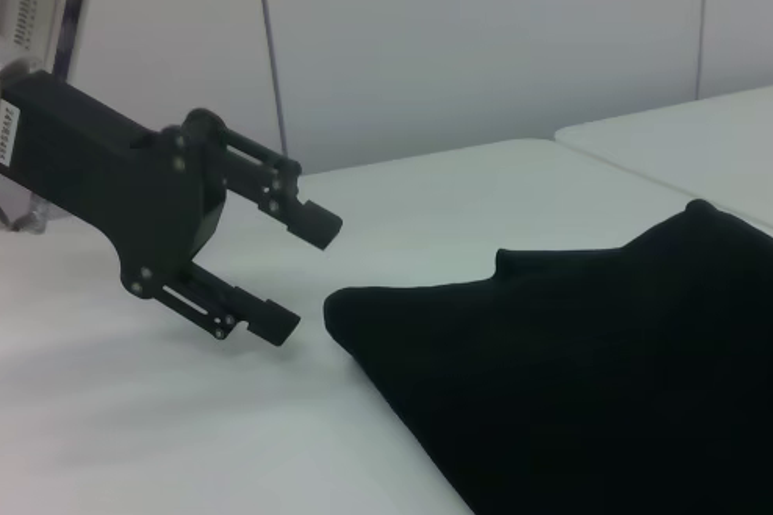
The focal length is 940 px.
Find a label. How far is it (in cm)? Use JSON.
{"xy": [8, 122], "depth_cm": 37.1}
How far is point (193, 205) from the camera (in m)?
0.378
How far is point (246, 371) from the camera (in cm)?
43.8
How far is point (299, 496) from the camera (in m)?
0.348
